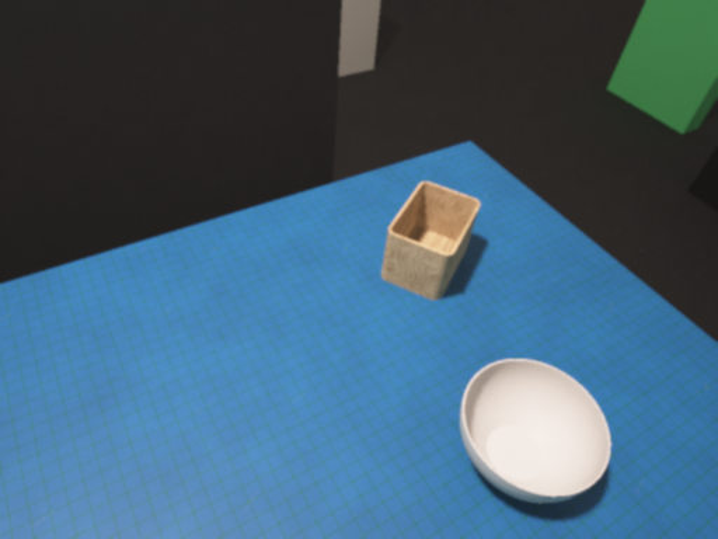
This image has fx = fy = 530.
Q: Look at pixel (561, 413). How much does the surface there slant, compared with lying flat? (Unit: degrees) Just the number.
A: 58
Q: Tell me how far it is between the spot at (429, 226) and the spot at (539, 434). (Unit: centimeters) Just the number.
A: 23.5
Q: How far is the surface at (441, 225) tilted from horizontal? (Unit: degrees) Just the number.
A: 90
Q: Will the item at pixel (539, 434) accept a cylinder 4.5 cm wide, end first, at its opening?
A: yep
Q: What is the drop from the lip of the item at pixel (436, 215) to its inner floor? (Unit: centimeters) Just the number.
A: 5.7
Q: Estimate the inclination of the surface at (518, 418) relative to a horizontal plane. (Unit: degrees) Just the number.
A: 38
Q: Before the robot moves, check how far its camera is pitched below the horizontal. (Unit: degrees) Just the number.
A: 47
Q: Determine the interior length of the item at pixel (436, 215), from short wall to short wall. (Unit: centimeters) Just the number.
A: 8.3
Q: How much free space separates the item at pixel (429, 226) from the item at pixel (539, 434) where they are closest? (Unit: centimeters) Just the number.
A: 10.3
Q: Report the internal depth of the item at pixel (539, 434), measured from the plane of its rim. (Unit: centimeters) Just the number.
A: 4.9
